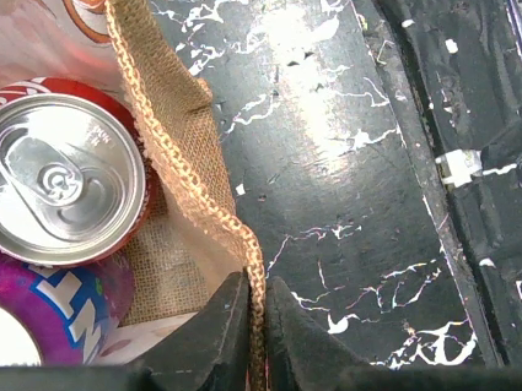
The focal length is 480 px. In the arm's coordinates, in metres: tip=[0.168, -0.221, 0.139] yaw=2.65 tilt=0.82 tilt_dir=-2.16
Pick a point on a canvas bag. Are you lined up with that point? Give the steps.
Canvas bag: pixel (32, 25)
Where the gripper would land if lowered straight down: (238, 248)
Gap right in the picture ≈ -0.070 m
Gap up in the picture ≈ 0.082 m
Picture right, in the arm's axes = (cos(yaw), sin(yaw)) = (cos(2.65), sin(2.65)) = (-0.882, 0.472)
Picture up, in the arm's axes = (-sin(yaw), cos(yaw)) = (-0.472, -0.882)
Move = gap right × picture right + gap up × picture up = -0.070 × (-0.882, 0.472) + 0.082 × (-0.472, -0.882) = (0.023, -0.105) m
Target = tip + move = (0.168, -0.221) + (0.023, -0.105) = (0.191, -0.326) m
Length of the move = √(0.023² + (-0.105)²) = 0.107 m
Lined up (within 0.02 m)? 0.107 ≥ 0.02, so no
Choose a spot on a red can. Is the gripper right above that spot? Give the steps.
Red can: pixel (65, 190)
Where the gripper would land if lowered straight down: (238, 248)
Gap right in the picture ≈ -0.059 m
Gap up in the picture ≈ 0.030 m
Picture right, in the arm's axes = (cos(yaw), sin(yaw)) = (cos(2.65), sin(2.65)) = (-0.882, 0.472)
Picture up, in the arm's axes = (-sin(yaw), cos(yaw)) = (-0.472, -0.882)
Move = gap right × picture right + gap up × picture up = -0.059 × (-0.882, 0.472) + 0.030 × (-0.472, -0.882) = (0.038, -0.054) m
Target = tip + move = (0.168, -0.221) + (0.038, -0.054) = (0.206, -0.275) m
Length of the move = √(0.038² + (-0.054)²) = 0.066 m
Lined up (within 0.02 m)? 0.066 ≥ 0.02, so no
